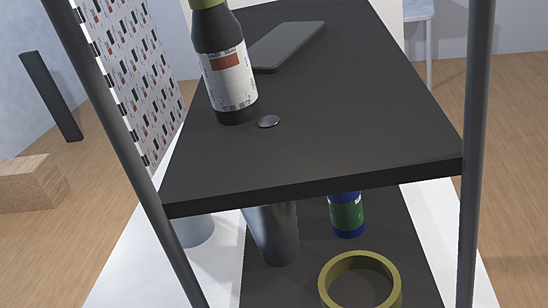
- lens-to-coin at (x=268, y=121) distance: 0.383 m.
- the spot at (x=96, y=178) vs the phone at (x=282, y=45) closest: The phone at (x=282, y=45).
- the spot at (x=103, y=11) depth (from camera): 1.769 m.
- depth reading for the spot at (x=85, y=200): 2.328 m.
- distance camera to the spot at (x=307, y=205): 0.637 m.
- range to the spot at (x=407, y=302): 0.470 m.
